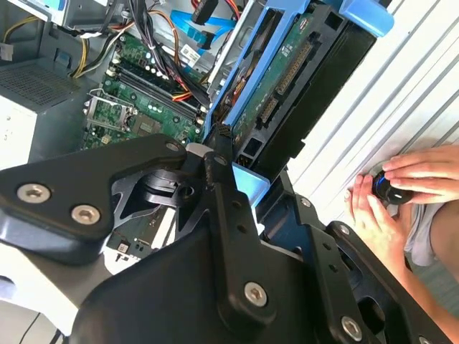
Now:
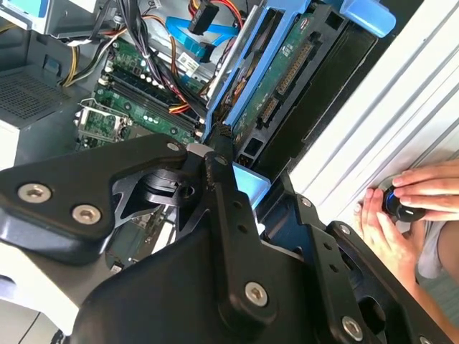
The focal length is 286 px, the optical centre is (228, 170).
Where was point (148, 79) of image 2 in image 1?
[153, 71]
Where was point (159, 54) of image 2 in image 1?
[163, 47]
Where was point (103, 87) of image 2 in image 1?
[111, 78]
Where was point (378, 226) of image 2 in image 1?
[369, 208]
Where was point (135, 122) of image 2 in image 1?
[140, 112]
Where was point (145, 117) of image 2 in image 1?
[149, 107]
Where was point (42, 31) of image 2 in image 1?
[60, 23]
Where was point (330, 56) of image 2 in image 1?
moved
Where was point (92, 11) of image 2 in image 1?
[105, 4]
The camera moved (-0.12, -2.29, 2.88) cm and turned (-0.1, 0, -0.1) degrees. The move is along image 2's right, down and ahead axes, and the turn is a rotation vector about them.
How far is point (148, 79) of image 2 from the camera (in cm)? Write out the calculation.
Match in image 1: (153, 71)
Lens distortion: small
Corrected for the turn = (153, 71) rotated by (0.1, 0, 0.1) degrees = (153, 70)
Disparity in y = 70 − 79 = -9 px, too small to triangulate
Depth ≈ 38.5 cm
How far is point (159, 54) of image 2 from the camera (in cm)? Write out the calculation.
Match in image 1: (163, 47)
Lens distortion: small
Corrected for the turn = (163, 47) rotated by (0.1, 0, 0.1) degrees = (163, 46)
Disparity in y = 46 − 54 = -8 px, too small to triangulate
Depth ≈ 38.8 cm
